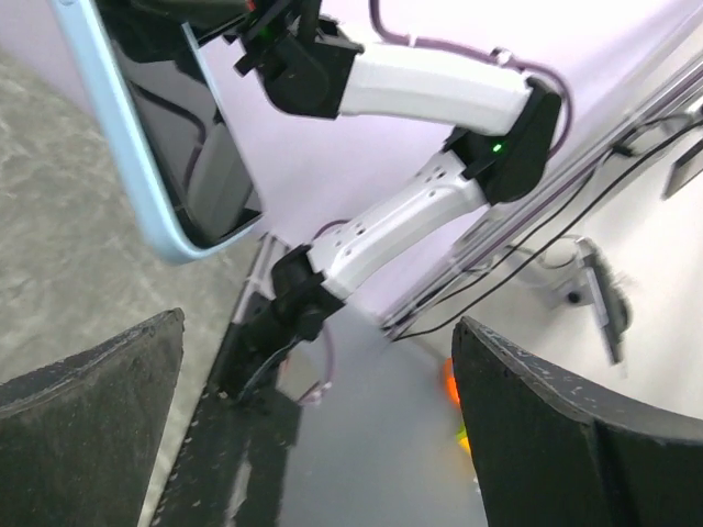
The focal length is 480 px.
Of the surface at (237, 90) and the surface at (649, 265), which sits deeper in the scene?
[A] the surface at (237, 90)
[B] the surface at (649, 265)
Answer: [B]
The surface at (281, 414) is how far from the camera?
[A] 55.9 centimetres
[B] 30.1 centimetres
[C] 16.2 centimetres
[D] 104.0 centimetres
Answer: [A]
So which is further, the surface at (523, 422) or the surface at (302, 502)?
[A] the surface at (302, 502)
[B] the surface at (523, 422)
Answer: [A]
Estimate the real-world distance between the surface at (649, 265) and the surface at (281, 414).
[A] 163.6 centimetres
[B] 91.2 centimetres
Answer: [B]
Work out how far the surface at (535, 312) is from the camera's viewpoint.
[A] 109.6 centimetres
[B] 34.1 centimetres
[C] 61.1 centimetres
Answer: [A]
Please tell me the depth of the surface at (153, 55) as seen from the camera.
[A] 11.2 centimetres
[B] 15.9 centimetres
[C] 8.0 centimetres
Answer: [B]
Using depth, how far is the surface at (535, 312) from the surface at (237, 90)?
[A] 138.8 centimetres
[B] 79.7 centimetres
[C] 420.5 centimetres
[D] 241.6 centimetres
Answer: [B]
